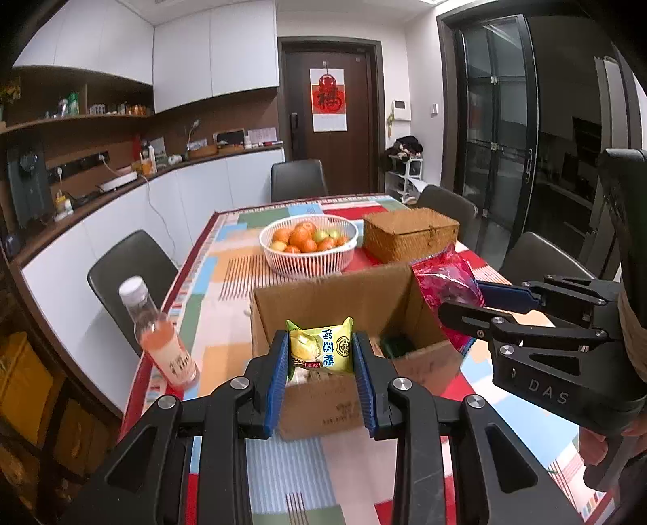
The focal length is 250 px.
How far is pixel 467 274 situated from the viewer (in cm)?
15.4

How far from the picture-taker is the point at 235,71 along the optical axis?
129.7 centimetres

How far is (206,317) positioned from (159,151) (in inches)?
82.61

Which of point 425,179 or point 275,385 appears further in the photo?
point 425,179

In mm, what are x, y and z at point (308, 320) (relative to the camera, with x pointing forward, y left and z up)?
(343, 17, -63)

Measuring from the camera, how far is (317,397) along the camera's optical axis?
0.203 m

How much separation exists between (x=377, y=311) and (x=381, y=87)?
2.349 meters

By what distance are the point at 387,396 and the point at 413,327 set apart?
0.321 meters

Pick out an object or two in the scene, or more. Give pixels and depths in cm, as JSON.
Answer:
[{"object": "pink drink bottle", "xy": [162, 339], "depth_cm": 28.2}, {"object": "red bag", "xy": [445, 291], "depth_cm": 15.5}, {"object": "yellow-green durian candy packet", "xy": [320, 347], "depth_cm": 11.3}, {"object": "open cardboard box", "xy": [344, 299], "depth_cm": 33.8}, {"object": "woven lidded box", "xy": [409, 238], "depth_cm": 57.2}, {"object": "colourful tablecloth", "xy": [227, 275], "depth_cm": 61.8}]

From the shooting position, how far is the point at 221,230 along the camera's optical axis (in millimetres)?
897

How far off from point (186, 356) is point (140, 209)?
1.238m

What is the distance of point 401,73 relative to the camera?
5.634 ft

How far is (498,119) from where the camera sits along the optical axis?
107.8 cm

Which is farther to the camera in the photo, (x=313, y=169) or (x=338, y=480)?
(x=313, y=169)

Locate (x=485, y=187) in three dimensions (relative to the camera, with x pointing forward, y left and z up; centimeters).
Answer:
(143.5, -119.6, 63.4)

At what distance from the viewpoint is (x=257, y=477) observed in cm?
22.3

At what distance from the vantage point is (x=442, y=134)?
1.603 metres

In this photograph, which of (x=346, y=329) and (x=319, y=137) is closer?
(x=346, y=329)
